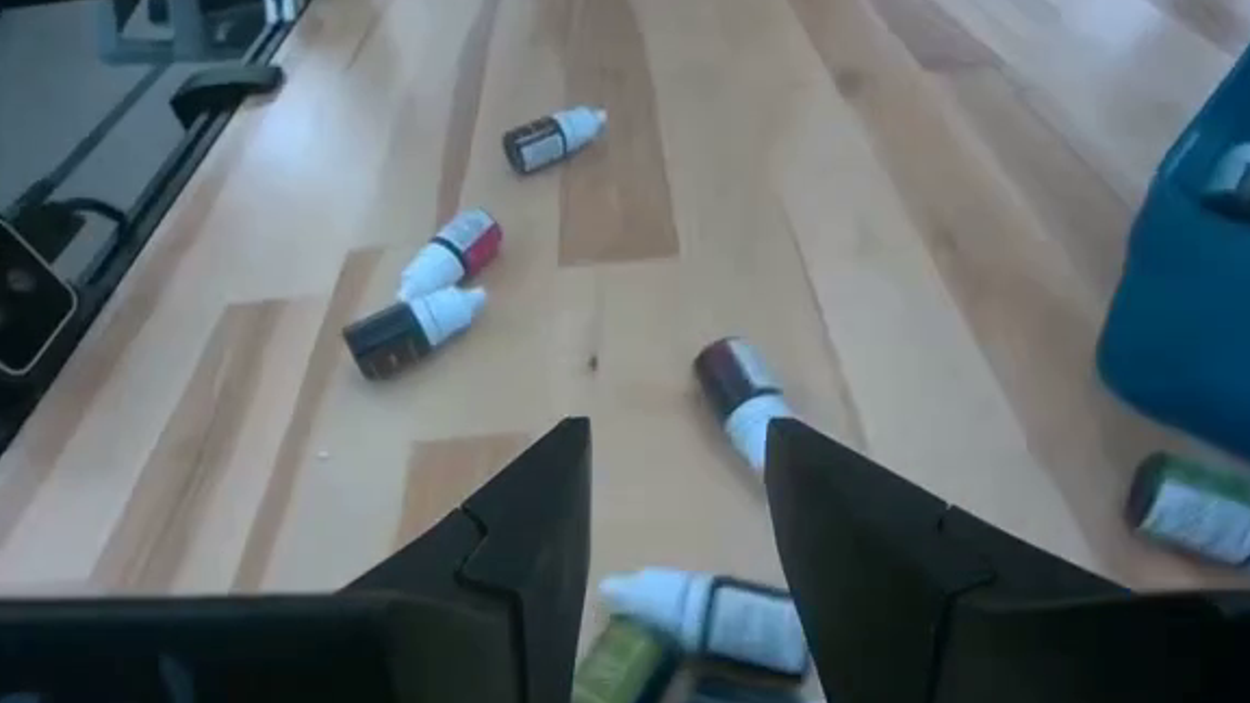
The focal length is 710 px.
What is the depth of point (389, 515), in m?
0.199
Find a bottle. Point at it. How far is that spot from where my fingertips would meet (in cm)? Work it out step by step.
Where the fingertips would meet: pixel (679, 443), depth: about 10.9 cm
Bottle: pixel (728, 619), depth: about 15.1 cm
Ahead = object depth - fingertip depth = 15.1 - 10.9 = 4.2 cm
Right of the fingertips: about 1.5 cm
Down from the fingertips: about 4.5 cm
Straight-line distance = sqrt(ahead^2 + right^2 + down^2) = sqrt(4.2^2 + 1.5^2 + 4.5^2) = 6.3 cm
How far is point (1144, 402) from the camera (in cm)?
19.3
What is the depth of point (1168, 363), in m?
0.179
